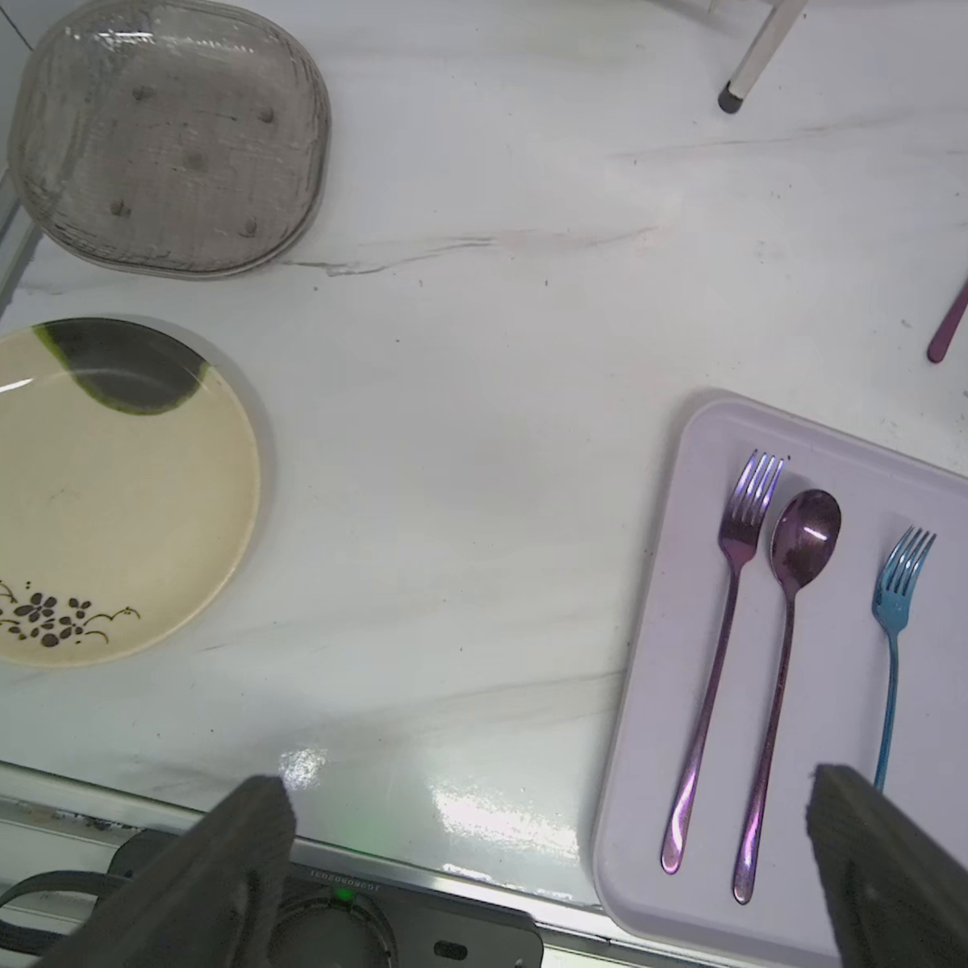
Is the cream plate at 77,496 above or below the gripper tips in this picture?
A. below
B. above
B. above
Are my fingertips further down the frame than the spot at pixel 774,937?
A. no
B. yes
A. no
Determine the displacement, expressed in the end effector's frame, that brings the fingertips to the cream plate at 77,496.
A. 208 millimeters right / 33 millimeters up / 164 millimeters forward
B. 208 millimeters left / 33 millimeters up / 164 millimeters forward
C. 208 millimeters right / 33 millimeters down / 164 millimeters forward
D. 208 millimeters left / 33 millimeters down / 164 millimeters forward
D. 208 millimeters left / 33 millimeters down / 164 millimeters forward
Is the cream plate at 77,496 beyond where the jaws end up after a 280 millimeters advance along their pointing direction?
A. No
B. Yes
A. No
